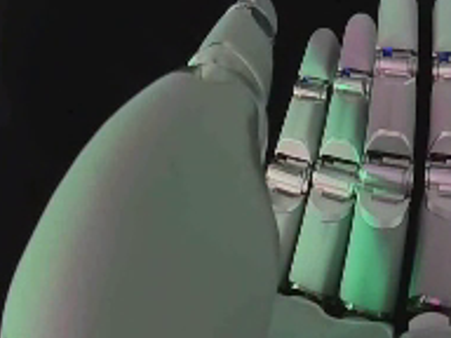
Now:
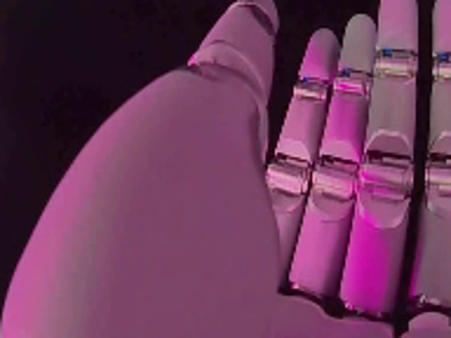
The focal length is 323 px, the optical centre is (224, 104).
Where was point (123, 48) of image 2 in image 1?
[120, 36]
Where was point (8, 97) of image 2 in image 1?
[6, 81]
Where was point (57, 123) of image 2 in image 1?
[54, 107]
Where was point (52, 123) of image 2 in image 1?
[50, 107]
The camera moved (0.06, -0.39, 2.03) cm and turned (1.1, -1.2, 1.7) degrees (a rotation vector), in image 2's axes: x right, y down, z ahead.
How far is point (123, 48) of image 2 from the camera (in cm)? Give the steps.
Same point in image 1: (120, 36)
Lens distortion: too large to triangulate
Depth by eye ≈ 70.5 cm
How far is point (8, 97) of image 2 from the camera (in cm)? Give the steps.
Same point in image 1: (6, 81)
Lens distortion: too large to triangulate
Depth by eye ≈ 76.4 cm
